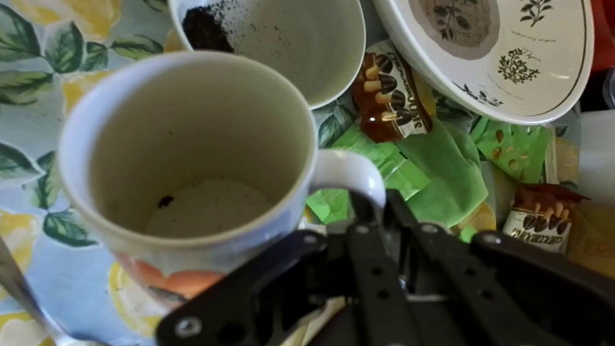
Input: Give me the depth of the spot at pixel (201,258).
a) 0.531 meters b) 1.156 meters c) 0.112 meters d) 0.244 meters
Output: c
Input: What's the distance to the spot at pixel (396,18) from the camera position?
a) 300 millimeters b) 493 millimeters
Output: a
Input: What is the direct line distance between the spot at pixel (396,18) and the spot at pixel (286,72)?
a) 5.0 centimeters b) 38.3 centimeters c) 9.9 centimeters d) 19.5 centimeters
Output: c
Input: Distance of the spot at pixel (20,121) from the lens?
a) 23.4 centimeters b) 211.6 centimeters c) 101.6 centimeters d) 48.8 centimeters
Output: a
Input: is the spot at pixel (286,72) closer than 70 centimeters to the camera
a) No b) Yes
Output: b
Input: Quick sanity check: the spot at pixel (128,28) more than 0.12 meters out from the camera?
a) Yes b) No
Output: a
